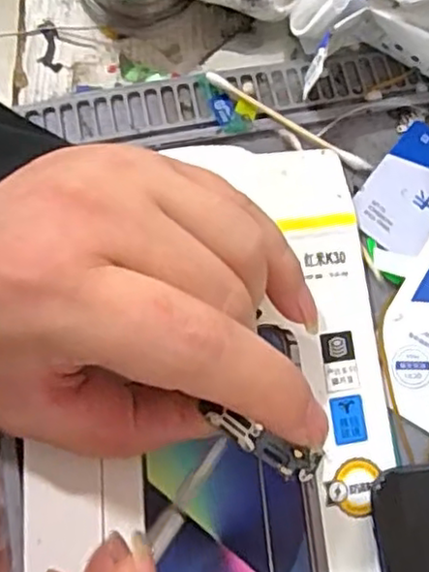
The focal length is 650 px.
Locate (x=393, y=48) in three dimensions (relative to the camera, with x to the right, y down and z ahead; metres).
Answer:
(0.074, -0.099, 0.250)

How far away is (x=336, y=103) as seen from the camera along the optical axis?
0.853 ft

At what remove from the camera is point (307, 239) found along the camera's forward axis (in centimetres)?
24.3

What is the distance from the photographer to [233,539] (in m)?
0.22

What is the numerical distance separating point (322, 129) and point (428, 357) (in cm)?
9.9

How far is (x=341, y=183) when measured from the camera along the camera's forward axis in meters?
0.25

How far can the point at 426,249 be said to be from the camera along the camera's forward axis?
0.800ft

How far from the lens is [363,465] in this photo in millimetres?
227

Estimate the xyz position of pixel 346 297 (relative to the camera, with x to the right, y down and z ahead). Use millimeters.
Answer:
(50, 3, 240)

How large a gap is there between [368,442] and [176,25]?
18.6 centimetres

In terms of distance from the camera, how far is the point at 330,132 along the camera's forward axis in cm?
25.7

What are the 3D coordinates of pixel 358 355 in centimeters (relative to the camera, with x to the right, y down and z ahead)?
(5.3, 2.4, 23.6)

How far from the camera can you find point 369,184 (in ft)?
0.82

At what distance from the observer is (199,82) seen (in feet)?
0.86
